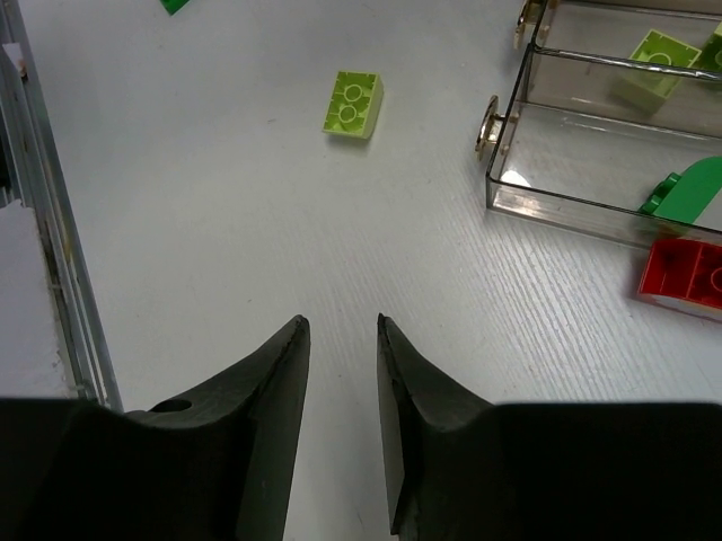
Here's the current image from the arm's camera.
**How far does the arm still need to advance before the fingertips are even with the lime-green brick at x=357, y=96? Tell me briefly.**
Roughly 8.9 inches ahead of the tips.

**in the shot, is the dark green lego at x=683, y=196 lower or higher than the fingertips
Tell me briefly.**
The dark green lego at x=683, y=196 is higher in the shot.

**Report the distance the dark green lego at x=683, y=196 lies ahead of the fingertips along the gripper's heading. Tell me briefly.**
That'd be 4.1 inches.

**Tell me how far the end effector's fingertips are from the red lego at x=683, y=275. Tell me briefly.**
Close to 7.8 inches.

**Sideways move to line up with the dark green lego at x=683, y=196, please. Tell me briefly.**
7.2 inches right, roughly.

